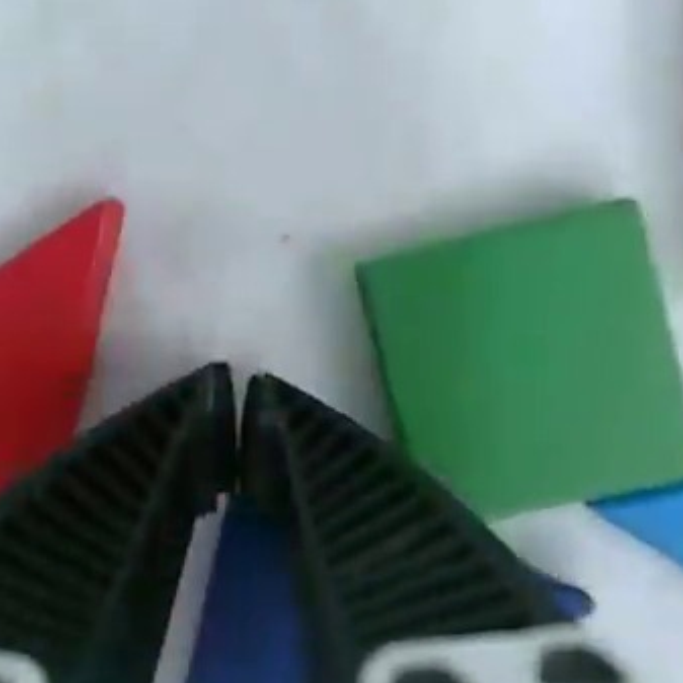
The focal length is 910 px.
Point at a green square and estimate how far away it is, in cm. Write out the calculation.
Pixel: (525, 349)
Opposite edges: (392, 402), (669, 333)
Size in pixels = sqrt((669 - 392)**2 + (402 - 333)**2) = 285 px
Physical size ~ 3.9 cm
Depth = focal length * physical size / size in pixels = 910 * 3.9 / 285 = 12.5 cm
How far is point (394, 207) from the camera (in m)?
0.134
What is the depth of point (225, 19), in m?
0.134
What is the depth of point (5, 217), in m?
0.138
